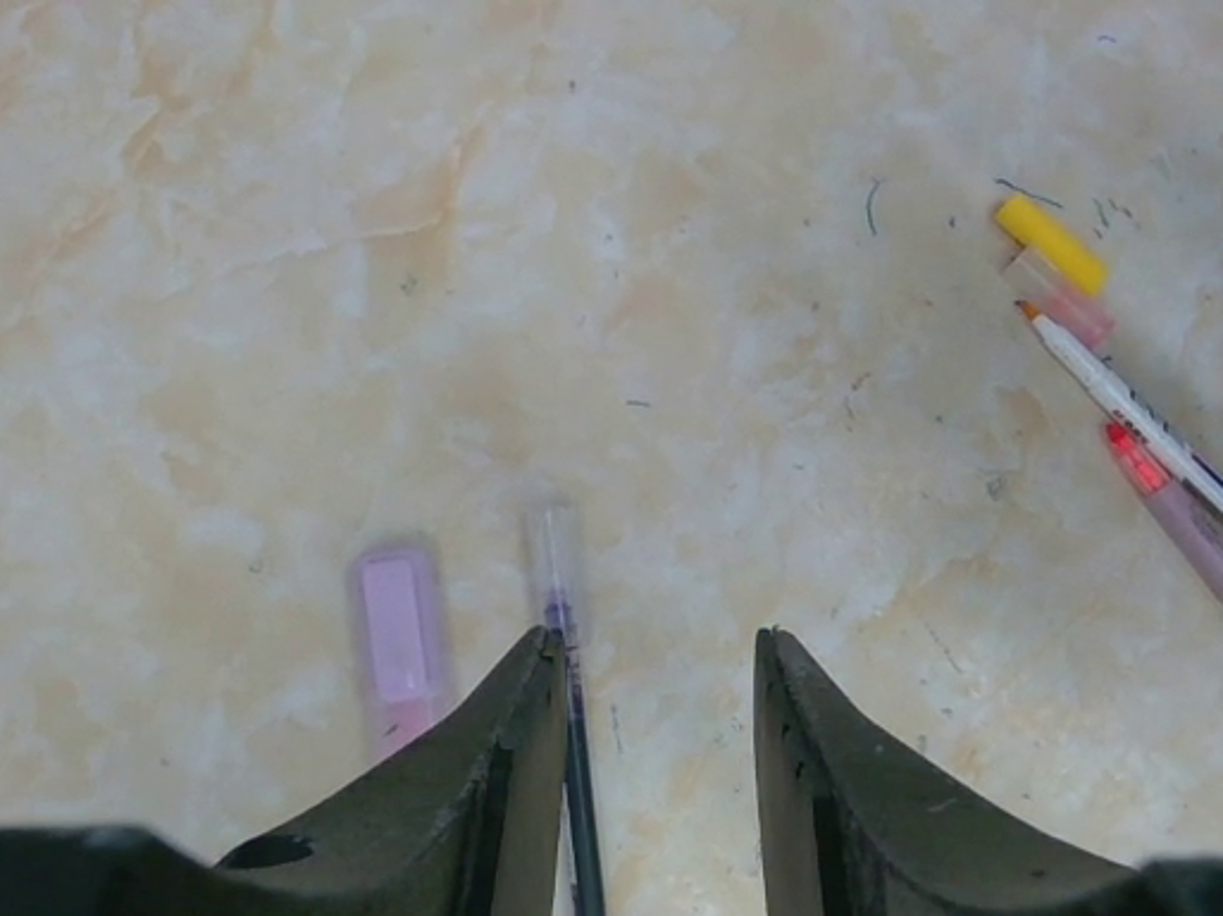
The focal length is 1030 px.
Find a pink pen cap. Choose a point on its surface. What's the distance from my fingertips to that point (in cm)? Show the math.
Where the fingertips would meet: pixel (660, 659), depth ≈ 14.9 cm
Pink pen cap: pixel (401, 630), depth ≈ 30.0 cm
Forward = object depth - fingertip depth = 30.0 - 14.9 = 15.1 cm
Right of the fingertips ≈ -7.5 cm
Down from the fingertips ≈ 1.2 cm
Distance = √(forward² + right² + down²) = √(15.1² + (-7.5)² + 1.2²) = 16.9 cm
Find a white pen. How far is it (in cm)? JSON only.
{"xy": [1102, 382], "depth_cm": 33.4}
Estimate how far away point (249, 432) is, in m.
0.322
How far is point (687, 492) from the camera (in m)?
0.328
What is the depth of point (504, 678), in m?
0.121
